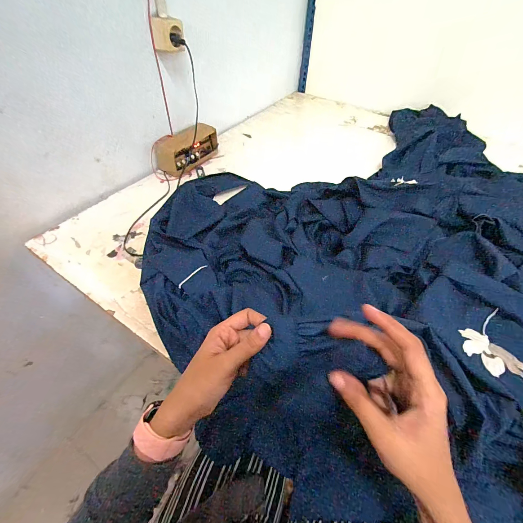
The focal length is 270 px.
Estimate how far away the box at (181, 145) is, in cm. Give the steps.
Edges: (154, 162), (217, 137)
Physical size ≈ 19.7 cm
Size in the image = √((217 - 154)² + (162 - 137)²) = 68 px
Depth = focal length · physical size / size in the image = 270 · 19.7 / 68 = 78.2 cm
